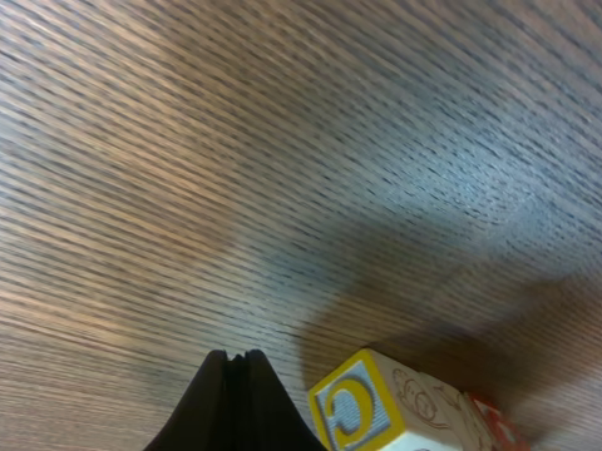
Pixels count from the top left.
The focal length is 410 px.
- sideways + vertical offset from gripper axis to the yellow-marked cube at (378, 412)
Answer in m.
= right by 0.040, down by 0.027
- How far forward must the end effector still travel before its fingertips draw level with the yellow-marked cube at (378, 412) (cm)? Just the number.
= 1.0
